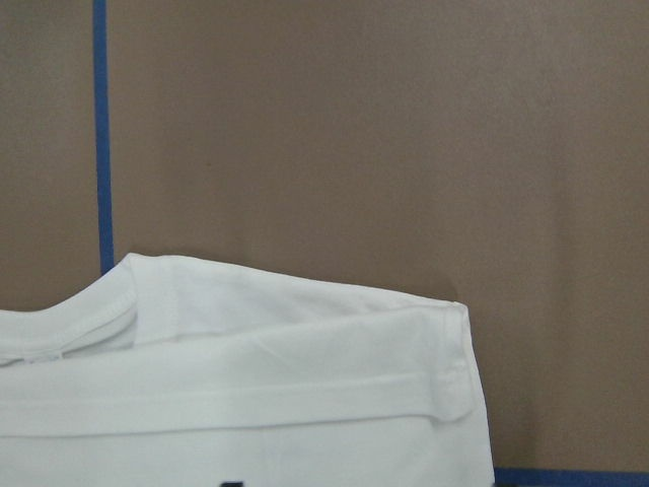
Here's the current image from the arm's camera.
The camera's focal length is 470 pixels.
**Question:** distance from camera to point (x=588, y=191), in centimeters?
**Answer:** Approximately 25.0 centimeters.

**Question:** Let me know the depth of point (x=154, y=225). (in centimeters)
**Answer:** I'd estimate 29.8 centimeters.

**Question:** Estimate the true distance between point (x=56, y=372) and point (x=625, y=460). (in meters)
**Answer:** The distance is about 0.341 meters.

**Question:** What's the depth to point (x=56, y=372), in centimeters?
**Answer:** The depth is 30.7 centimeters.

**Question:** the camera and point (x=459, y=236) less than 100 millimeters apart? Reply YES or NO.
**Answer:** NO

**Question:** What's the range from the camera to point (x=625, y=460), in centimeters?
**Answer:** 24.4 centimeters, roughly.

